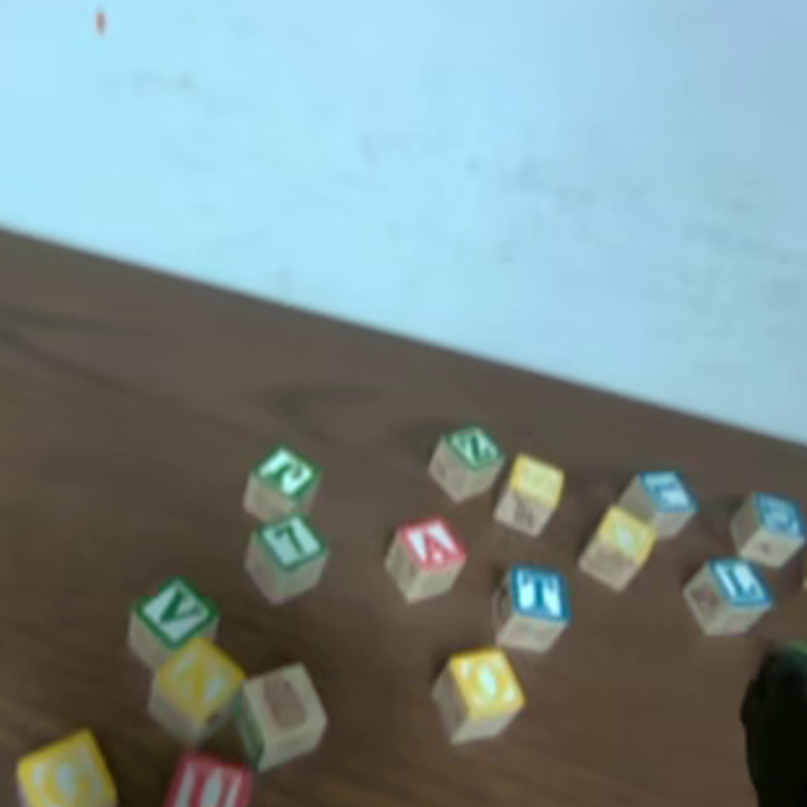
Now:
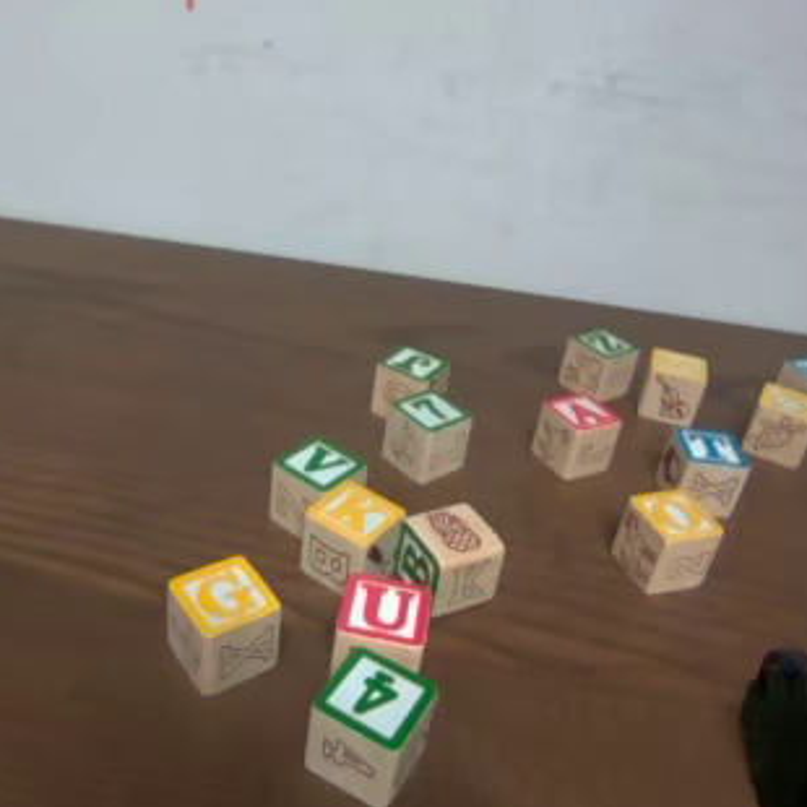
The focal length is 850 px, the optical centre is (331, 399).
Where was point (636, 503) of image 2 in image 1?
[455, 665]
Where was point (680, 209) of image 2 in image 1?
[579, 290]
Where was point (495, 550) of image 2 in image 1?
[318, 723]
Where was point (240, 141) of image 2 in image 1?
[150, 166]
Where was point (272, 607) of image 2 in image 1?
[107, 795]
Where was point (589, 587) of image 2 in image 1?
[404, 733]
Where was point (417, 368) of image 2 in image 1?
[288, 481]
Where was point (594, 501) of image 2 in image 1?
[430, 629]
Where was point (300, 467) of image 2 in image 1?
[156, 616]
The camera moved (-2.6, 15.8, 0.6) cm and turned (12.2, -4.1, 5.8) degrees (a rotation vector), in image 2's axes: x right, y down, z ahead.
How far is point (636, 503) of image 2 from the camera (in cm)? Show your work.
Match in image 1: (455, 665)
Lens distortion: small
Without the rotation = (455, 665) rotated by (-12.2, 4.1, -5.8) degrees = (572, 868)
Parallax in y = 868 - 503 = 365 px
Pixels from centre = 868 - 399 = 469 px
Depth = (focal length · move down - pixels from centre · move ahead) / parallax = (850 · 15.8 - 469 · 0.6) / 365 = (13430 - 281.4) / 365 = 13148.6 / 365 = 36.0 cm
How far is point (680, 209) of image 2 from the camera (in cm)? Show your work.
Match in image 1: (579, 290)
Lens distortion: small
Without the rotation = (579, 290) rotated by (-12.2, 4.1, -5.8) degrees = (641, 443)
Parallax in y = 443 - 209 = 234 px
Pixels from centre = 443 - 399 = 44 px
Depth = (focal length · move down - pixels from centre · move ahead) / parallax = (850 · 15.8 - 44 · 0.6) / 234 = (13430 - 26.4) / 234 = 13403.6 / 234 = 57.3 cm
